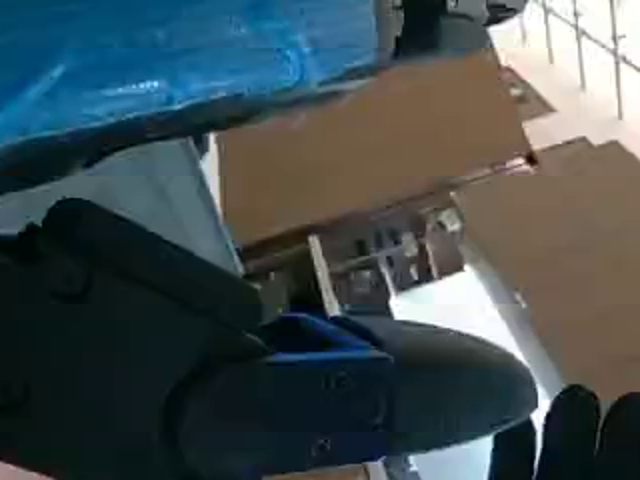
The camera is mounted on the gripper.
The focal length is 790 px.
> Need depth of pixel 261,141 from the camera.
4.157 meters
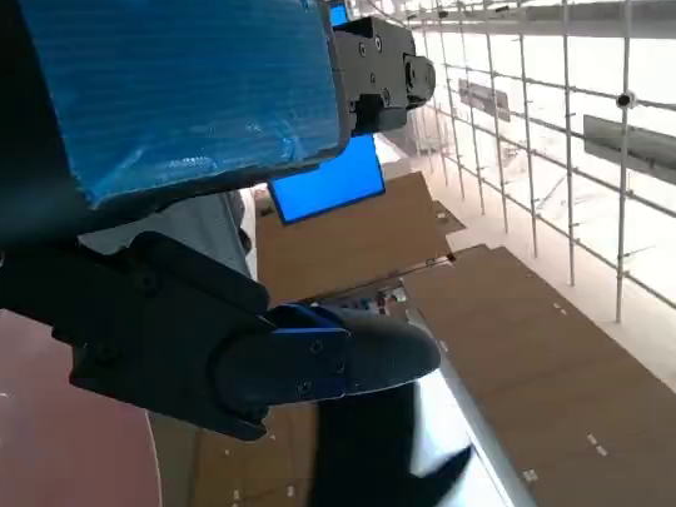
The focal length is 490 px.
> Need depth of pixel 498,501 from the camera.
2.394 meters
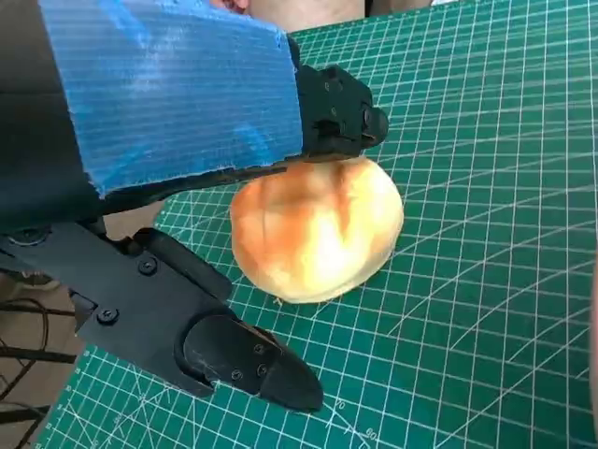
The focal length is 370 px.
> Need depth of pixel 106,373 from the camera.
0.199 meters
